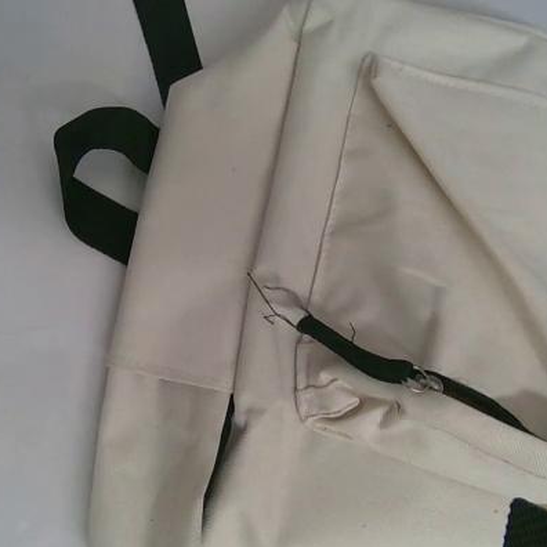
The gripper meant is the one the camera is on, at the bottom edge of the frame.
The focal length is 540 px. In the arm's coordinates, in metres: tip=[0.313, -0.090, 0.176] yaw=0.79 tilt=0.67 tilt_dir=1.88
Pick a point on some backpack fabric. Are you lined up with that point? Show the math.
Backpack fabric: at (446, 207)
Where the gripper would land if lowered vertically: (120, 451)
Error right in the picture ~ 0.151 m
Error up in the picture ~ 0.112 m
Picture right, in the arm's axes = (cos(yaw), sin(yaw)) = (cos(0.79), sin(0.79)) = (0.704, 0.710)
Picture up, in the arm's axes = (-sin(yaw), cos(yaw)) = (-0.710, 0.704)
Move = error right * picture right + error up * picture up = 0.151 * (0.704, 0.710) + 0.112 * (-0.710, 0.704) = (0.027, 0.186) m
Target = tip + move = (0.313, -0.090) + (0.027, 0.186) = (0.340, 0.096) m
Length of the move = sqrt(0.027**2 + 0.186**2) = 0.188 m
Lined up (within 0.02 m)? 0.188 >= 0.02, so no
